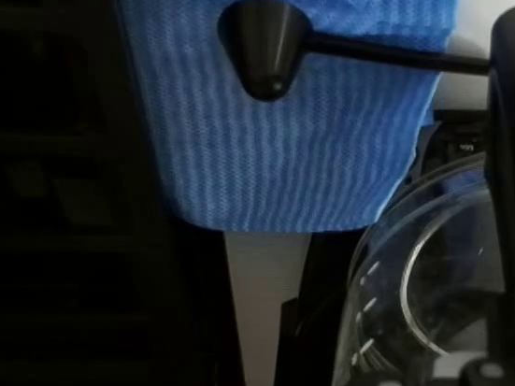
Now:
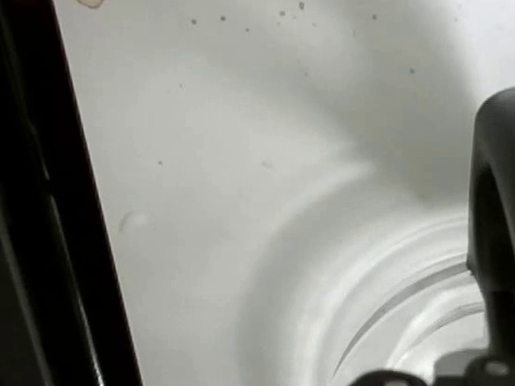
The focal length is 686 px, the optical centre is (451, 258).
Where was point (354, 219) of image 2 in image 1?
out of view
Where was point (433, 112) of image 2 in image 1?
out of view
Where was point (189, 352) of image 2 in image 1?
out of view
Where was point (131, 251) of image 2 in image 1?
out of view
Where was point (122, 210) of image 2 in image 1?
out of view
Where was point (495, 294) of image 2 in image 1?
on the gripper
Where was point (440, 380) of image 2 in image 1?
on the gripper
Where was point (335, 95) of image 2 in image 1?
out of view
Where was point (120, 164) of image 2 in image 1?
out of view
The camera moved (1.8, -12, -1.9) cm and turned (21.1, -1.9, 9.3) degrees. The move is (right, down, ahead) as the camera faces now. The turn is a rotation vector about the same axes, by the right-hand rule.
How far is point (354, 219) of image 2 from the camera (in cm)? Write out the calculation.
In image 1: out of view, so can't triangulate
Depth ≈ 26.0 cm
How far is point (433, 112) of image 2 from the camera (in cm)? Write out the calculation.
In image 1: out of view, so can't triangulate
Depth ≈ 25.0 cm
